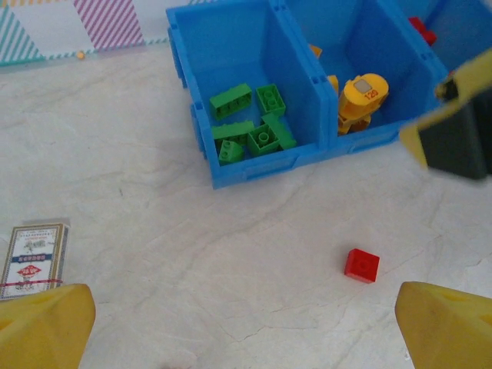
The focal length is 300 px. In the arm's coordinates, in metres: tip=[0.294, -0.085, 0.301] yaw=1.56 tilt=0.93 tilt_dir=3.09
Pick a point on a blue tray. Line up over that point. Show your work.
Blue tray: at (261, 167)
Spot straight below the gripper: (231, 330)
Gap right in the picture ≈ 0.035 m
Gap up in the picture ≈ 0.179 m
Picture right, in the arm's axes = (cos(yaw), sin(yaw)) = (cos(1.56), sin(1.56)) = (0.011, 1.000)
Picture up, in the arm's axes = (-sin(yaw), cos(yaw)) = (-1.000, 0.011)
Move = gap right * picture right + gap up * picture up = 0.035 * (0.011, 1.000) + 0.179 * (-1.000, 0.011) = (-0.179, 0.037) m
Goal = tip + move = (0.294, -0.085) + (-0.179, 0.037) = (0.115, -0.048) m
Distance to move = sqrt((-0.179)^2 + 0.037^2) = 0.183 m
Already lined up (within 0.02 m)? 0.183 >= 0.02, so no
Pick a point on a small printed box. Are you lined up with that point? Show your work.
Small printed box: at (32, 258)
Spot straight below the gripper: (231, 330)
Gap right in the picture ≈ -0.234 m
Gap up in the picture ≈ 0.075 m
Picture right, in the arm's axes = (cos(yaw), sin(yaw)) = (cos(1.56), sin(1.56)) = (0.011, 1.000)
Picture up, in the arm's axes = (-sin(yaw), cos(yaw)) = (-1.000, 0.011)
Move = gap right * picture right + gap up * picture up = -0.234 * (0.011, 1.000) + 0.075 * (-1.000, 0.011) = (-0.078, -0.233) m
Goal = tip + move = (0.294, -0.085) + (-0.078, -0.233) = (0.216, -0.318) m
Distance to move = sqrt((-0.078)^2 + (-0.233)^2) = 0.246 m
Lined up (within 0.02 m)? 0.246 >= 0.02, so no
